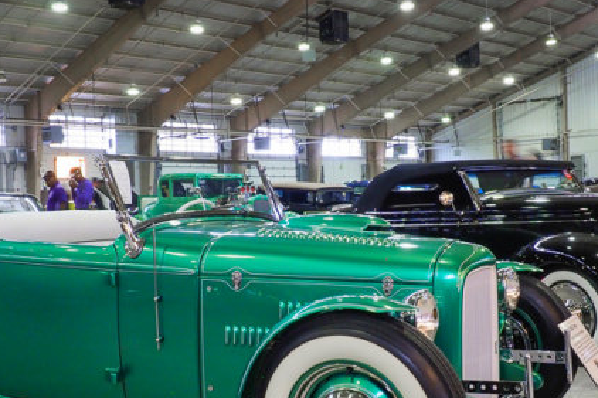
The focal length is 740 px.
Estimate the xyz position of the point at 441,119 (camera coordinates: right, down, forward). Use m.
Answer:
(6.39, -3.55, 33.29)

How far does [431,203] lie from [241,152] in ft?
67.3

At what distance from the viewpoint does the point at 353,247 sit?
2688 mm

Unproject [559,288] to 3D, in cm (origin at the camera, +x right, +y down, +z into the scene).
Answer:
(168, 58, 476)

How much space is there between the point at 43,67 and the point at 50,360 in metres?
19.5

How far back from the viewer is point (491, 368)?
273 centimetres

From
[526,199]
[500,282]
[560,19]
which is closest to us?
[500,282]

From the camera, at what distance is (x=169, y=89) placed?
2414 centimetres

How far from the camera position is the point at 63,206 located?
10076 mm

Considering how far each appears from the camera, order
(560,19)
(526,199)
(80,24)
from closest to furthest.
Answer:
(526,199)
(80,24)
(560,19)

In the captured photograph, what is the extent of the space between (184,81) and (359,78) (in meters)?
6.80

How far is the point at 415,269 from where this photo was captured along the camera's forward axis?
2.59 meters

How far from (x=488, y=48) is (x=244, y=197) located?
83.7ft

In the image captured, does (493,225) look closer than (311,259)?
No

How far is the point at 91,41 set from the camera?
1998cm

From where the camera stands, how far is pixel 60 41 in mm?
19704

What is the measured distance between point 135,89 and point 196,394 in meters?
21.9

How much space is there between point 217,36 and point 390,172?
52.3 ft

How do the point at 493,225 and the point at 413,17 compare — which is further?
the point at 413,17

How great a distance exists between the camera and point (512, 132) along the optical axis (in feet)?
104

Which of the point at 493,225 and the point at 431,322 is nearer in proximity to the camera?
the point at 431,322

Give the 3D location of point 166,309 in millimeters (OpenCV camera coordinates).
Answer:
(-510, 426, 2811)

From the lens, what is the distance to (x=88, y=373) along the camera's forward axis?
117 inches
